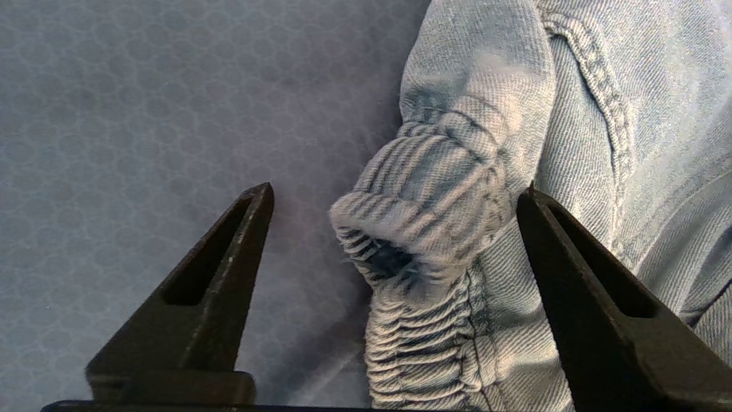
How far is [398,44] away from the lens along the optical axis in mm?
141

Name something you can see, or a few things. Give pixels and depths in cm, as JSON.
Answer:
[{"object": "waistband", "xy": [423, 229], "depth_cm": 9.4}]

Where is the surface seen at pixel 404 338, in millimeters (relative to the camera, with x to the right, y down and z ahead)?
(12, 41, 117)

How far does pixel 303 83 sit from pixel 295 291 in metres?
0.072

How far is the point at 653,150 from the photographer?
0.495 feet

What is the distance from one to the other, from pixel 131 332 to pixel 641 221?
194 millimetres

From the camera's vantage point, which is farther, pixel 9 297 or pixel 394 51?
pixel 394 51

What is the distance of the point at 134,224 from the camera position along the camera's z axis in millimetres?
108

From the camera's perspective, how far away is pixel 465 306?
0.118 metres

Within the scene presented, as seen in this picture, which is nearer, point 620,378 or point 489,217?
point 620,378

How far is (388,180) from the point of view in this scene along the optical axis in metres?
0.103

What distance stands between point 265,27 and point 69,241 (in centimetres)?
8.9

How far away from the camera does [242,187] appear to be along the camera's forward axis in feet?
0.399

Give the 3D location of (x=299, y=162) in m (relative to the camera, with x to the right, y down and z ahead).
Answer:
(-0.023, -0.017, 0.129)

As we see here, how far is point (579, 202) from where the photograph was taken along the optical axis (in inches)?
4.97

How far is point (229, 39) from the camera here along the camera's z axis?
0.121 m

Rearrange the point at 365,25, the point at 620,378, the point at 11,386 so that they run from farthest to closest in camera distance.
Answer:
the point at 365,25 > the point at 11,386 > the point at 620,378

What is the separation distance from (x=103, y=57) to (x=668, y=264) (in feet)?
0.777
